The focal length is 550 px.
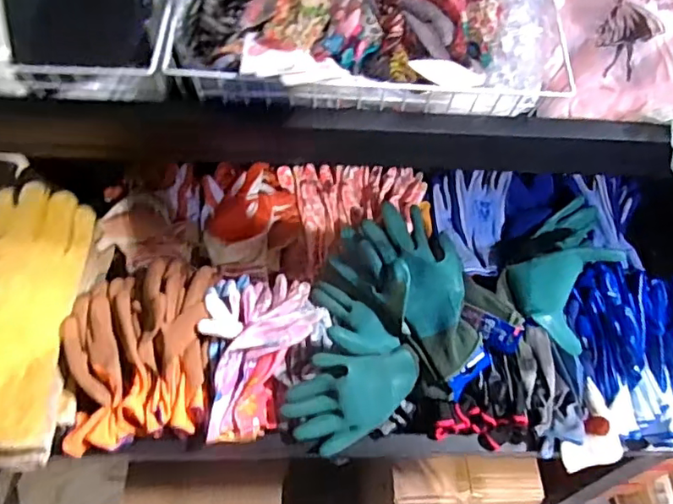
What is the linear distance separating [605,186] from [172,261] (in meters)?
0.698

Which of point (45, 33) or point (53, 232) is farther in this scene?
point (53, 232)

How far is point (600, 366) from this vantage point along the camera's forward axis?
2.478 feet

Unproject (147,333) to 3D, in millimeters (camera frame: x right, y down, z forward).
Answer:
(-247, 105, 749)

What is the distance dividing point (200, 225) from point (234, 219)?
52 millimetres

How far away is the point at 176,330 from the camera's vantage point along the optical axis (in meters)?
0.753

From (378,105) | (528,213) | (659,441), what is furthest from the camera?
(528,213)

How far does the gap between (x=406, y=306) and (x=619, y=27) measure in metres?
0.416

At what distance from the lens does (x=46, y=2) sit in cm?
54.5

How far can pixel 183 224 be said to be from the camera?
842mm

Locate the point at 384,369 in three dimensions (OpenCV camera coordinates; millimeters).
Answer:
(65, 152, 733)

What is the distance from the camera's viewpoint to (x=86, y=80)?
0.520 meters

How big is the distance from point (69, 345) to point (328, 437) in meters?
0.359

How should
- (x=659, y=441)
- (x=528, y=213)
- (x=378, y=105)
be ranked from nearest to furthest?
1. (x=378, y=105)
2. (x=659, y=441)
3. (x=528, y=213)

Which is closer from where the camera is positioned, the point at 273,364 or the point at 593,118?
the point at 593,118

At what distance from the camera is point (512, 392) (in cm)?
75.1

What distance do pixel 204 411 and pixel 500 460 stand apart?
1.619 feet

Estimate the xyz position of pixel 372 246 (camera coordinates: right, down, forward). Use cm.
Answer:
(5.2, -0.9, 76.7)

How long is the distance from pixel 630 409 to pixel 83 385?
72.4 cm

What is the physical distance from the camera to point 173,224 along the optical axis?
0.830 metres

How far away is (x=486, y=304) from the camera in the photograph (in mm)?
725

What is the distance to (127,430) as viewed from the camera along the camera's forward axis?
737mm

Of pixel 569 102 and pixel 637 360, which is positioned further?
pixel 637 360
